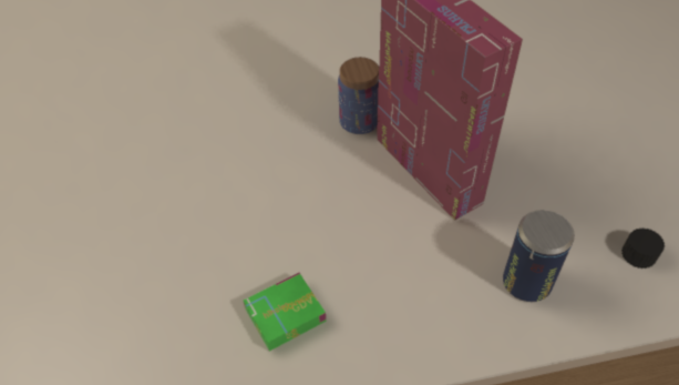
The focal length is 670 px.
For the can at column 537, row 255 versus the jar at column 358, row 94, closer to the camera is the can.
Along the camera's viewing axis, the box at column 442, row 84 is 33.3 inches out.
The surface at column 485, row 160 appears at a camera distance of 35.8 inches.
